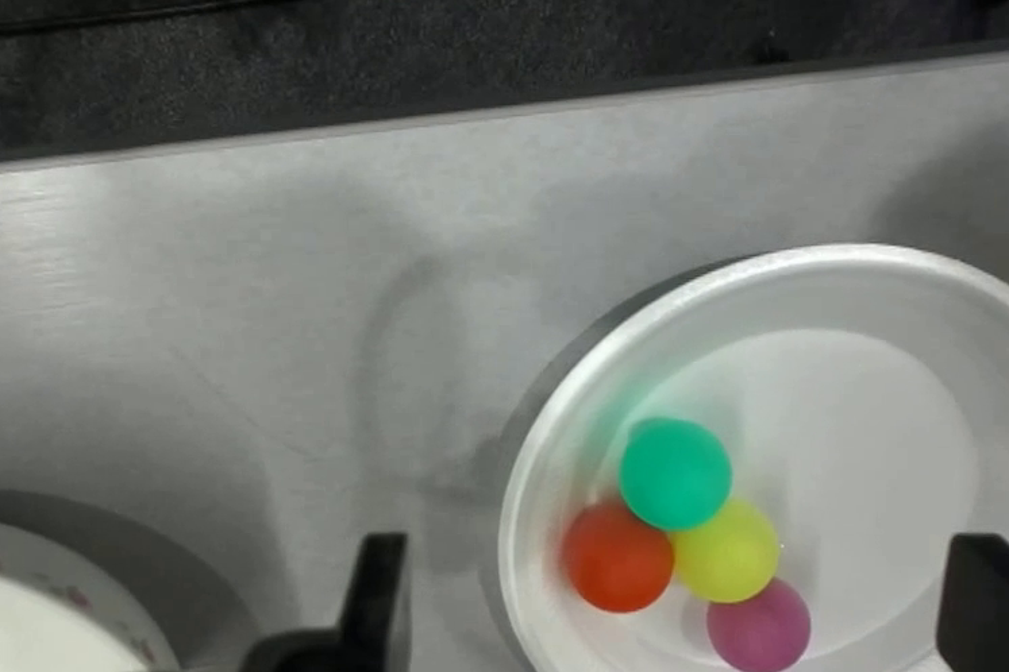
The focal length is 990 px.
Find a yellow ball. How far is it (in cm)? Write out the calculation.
Position in the image: (727, 551)
Edge pixels: (682, 582), (774, 529)
Size in pixels = sqrt((774 - 682)**2 + (582 - 529)**2) = 106 px
Actual size ~ 3.9 cm
Depth = focal length * actual size / size in pixels = 990 * 3.9 / 106 = 36.4 cm
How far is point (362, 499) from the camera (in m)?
0.380
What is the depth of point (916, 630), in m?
0.415
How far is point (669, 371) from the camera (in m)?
0.356
